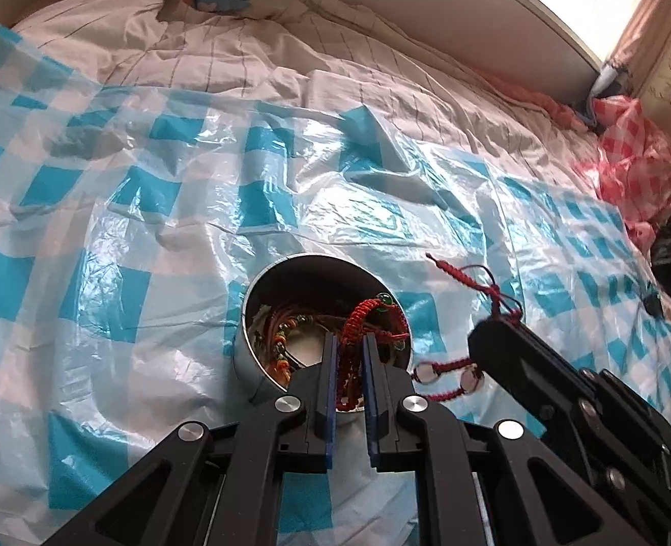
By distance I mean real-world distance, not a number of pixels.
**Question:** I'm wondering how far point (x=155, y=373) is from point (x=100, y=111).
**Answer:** 31.7 cm

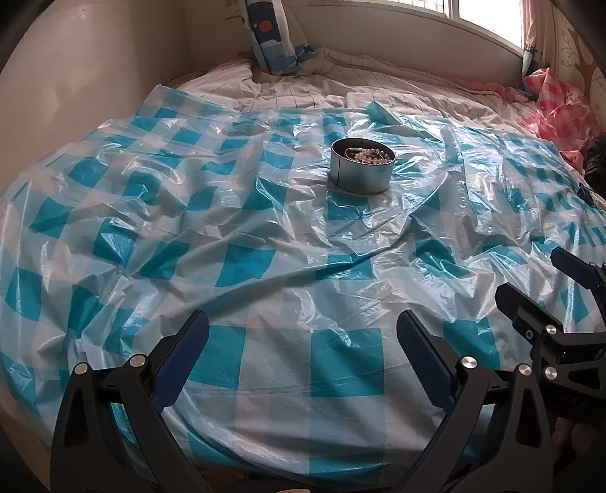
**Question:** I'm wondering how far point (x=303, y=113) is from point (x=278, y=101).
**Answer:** 12.8 cm

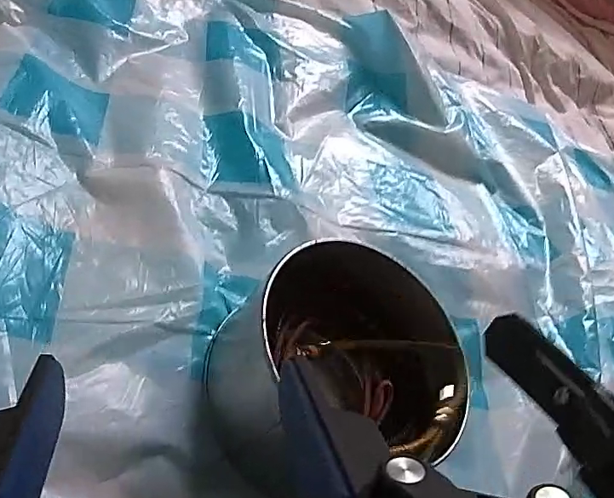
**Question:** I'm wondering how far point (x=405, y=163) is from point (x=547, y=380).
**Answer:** 22.5 cm

